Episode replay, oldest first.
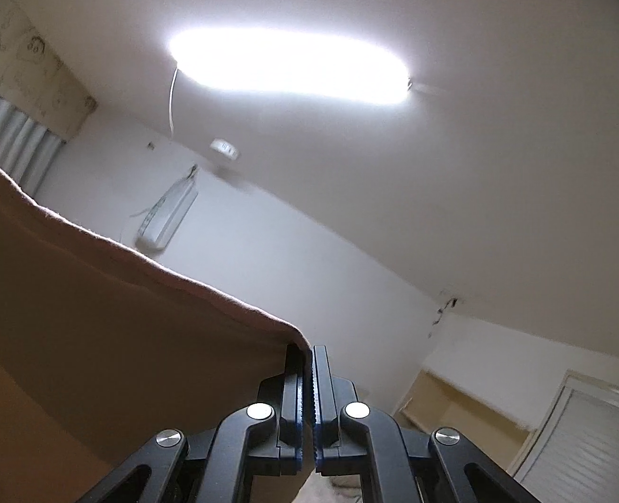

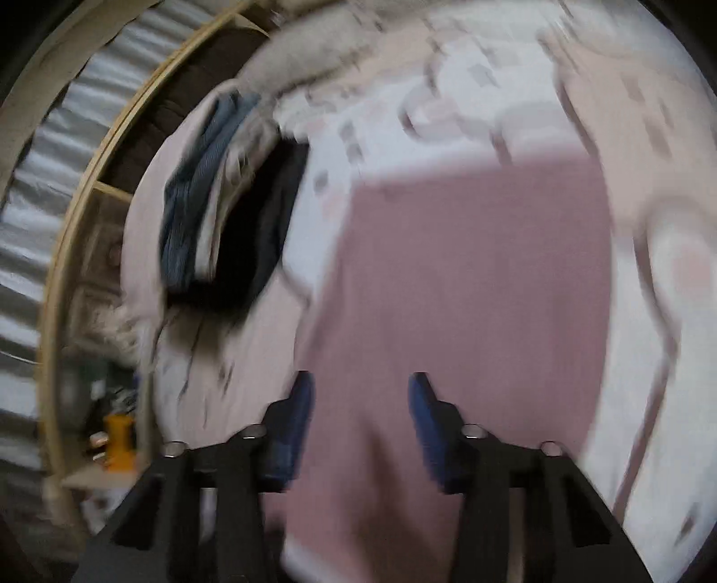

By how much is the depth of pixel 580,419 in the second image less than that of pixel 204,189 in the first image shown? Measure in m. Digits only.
1.15

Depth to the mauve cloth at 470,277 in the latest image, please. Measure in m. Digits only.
0.14

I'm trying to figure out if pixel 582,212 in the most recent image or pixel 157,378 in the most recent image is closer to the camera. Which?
pixel 582,212 in the most recent image

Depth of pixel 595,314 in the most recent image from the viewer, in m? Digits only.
0.09

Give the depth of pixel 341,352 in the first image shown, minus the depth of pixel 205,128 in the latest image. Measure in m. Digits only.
1.14

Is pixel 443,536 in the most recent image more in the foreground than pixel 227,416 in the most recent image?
Yes

